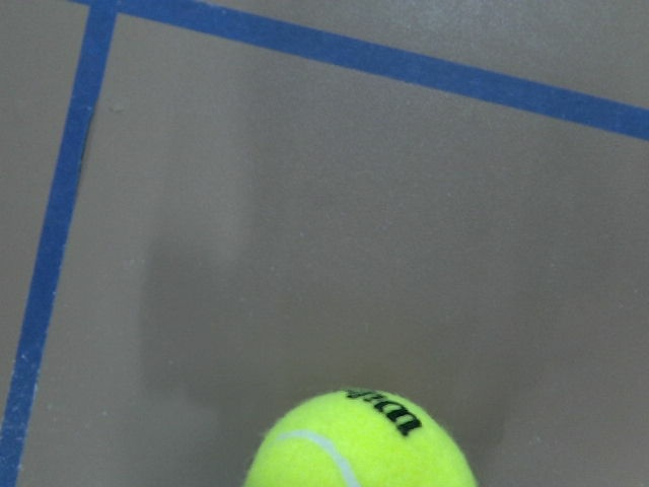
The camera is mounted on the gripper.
camera to the surface at x=326, y=332 distance pls
Measure in cm. Roughly is fine.
=> 17
Which sits closer to the camera, the surface at x=90, y=422 or the surface at x=427, y=430, in this frame?
=> surface at x=427, y=430
What's the z-distance of the surface at x=251, y=197 from the camera, in cm? Roughly is fine.
=> 17
How much distance separates the camera from the surface at x=581, y=293, in cm? Roughly is fine.
=> 17
